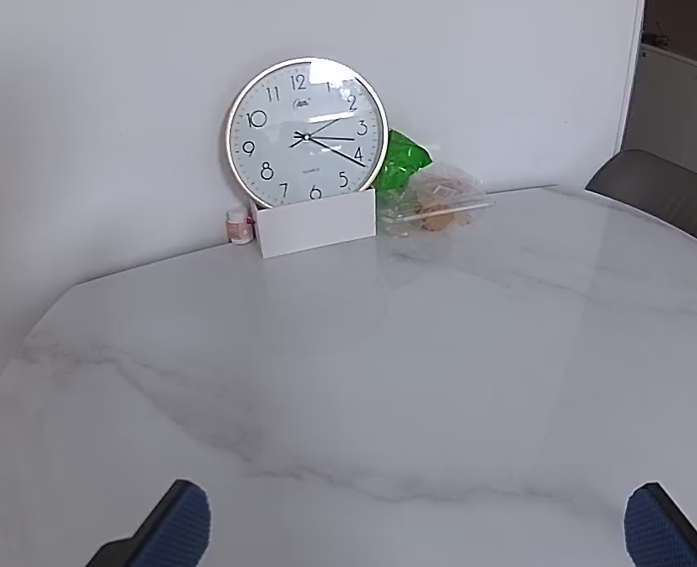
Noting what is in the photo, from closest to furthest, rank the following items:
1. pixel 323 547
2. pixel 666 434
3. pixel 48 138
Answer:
pixel 323 547 → pixel 666 434 → pixel 48 138

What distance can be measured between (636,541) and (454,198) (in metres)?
0.836

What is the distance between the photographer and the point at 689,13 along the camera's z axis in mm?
1863

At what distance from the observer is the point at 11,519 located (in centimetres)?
43.1

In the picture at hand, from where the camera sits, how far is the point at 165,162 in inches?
29.34

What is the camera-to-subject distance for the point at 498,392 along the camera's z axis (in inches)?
21.70

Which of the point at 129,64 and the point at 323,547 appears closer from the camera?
the point at 323,547

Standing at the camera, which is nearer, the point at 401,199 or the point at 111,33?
the point at 111,33

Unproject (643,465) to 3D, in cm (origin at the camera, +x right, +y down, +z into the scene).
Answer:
(30.5, 18.3, 44.4)

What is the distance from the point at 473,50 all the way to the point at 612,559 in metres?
0.782

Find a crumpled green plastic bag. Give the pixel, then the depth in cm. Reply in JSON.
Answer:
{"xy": [403, 163], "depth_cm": 85.4}

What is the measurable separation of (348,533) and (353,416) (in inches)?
5.62

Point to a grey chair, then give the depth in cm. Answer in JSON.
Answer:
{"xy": [694, 209], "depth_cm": 90.5}

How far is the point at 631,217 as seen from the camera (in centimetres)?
91.5

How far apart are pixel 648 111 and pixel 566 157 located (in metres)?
1.681

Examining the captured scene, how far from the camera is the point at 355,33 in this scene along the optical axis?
72.9 cm

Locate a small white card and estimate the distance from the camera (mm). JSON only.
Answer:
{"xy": [315, 228], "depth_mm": 833}

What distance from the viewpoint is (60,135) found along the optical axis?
653 millimetres

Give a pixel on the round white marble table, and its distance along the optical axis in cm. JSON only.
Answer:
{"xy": [426, 393], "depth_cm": 55.9}

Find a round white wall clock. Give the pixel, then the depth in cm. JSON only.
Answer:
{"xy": [305, 134], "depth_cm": 79.3}

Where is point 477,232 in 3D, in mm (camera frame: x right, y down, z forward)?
(220, -91, 865)

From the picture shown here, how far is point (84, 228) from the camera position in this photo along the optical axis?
2.458 feet
